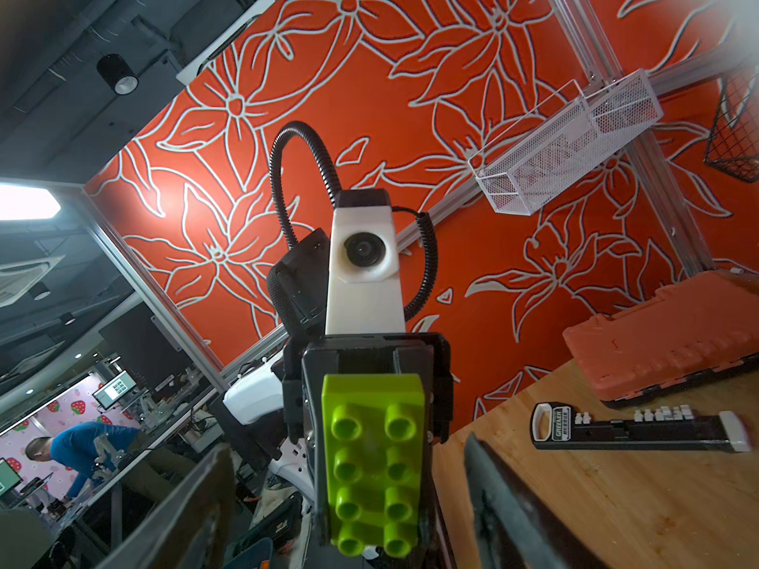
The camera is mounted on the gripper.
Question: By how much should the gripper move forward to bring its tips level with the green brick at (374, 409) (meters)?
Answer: 0.006 meters

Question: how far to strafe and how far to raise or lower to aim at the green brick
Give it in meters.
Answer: Right: 0.006 meters and up: 0.013 meters

